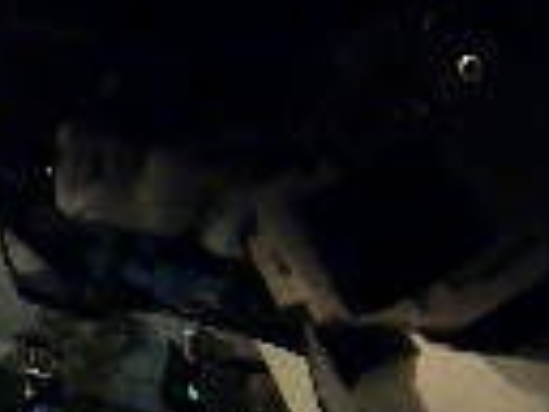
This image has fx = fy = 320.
Which is closest to the camera between the point at <289, 384> and the point at <212, 345>? Answer in a sentence.
Answer:
Between the point at <289, 384> and the point at <212, 345>, the one closer to the camera is the point at <289, 384>.
How far is it from the point at <126, 366> over to the point at <212, 345>? Answer in a sentence.
Answer:
The distance from the point at <126, 366> to the point at <212, 345> is 144.3 centimetres.
between the point at <126, 366> and the point at <289, 405> which is further from camera
Answer in a sentence.
Answer:
When the point at <126, 366> and the point at <289, 405> are compared by camera distance, the farther is the point at <126, 366>.
Quick check: how far is the point at <289, 384> from the point at <289, 405>? Answer in a sentence.
Answer:
distance from the point at <289, 384> to the point at <289, 405> is roughly 4.6 centimetres
